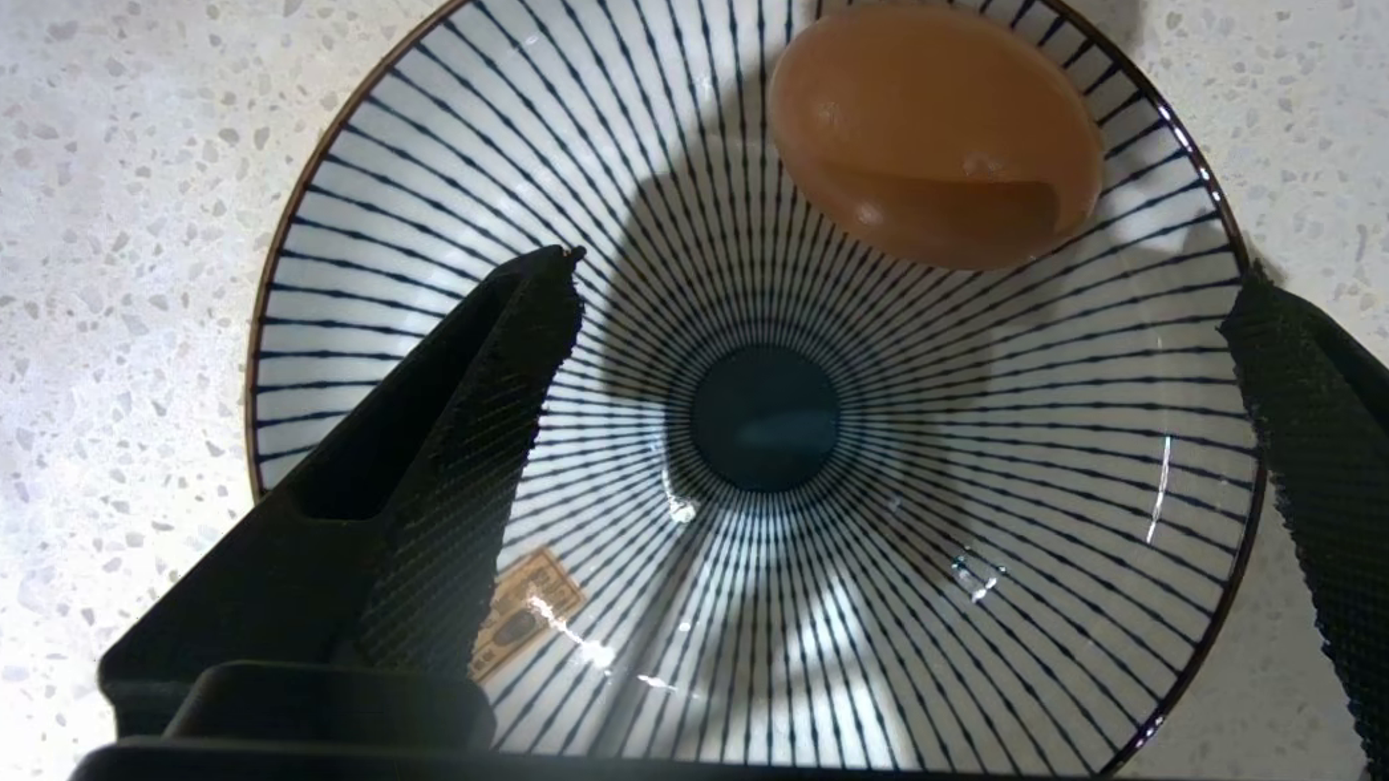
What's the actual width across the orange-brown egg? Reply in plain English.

The estimated width of the orange-brown egg is 58 mm.

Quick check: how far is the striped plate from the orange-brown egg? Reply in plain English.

Taking depth into account, the striped plate and the orange-brown egg are 101 mm apart.

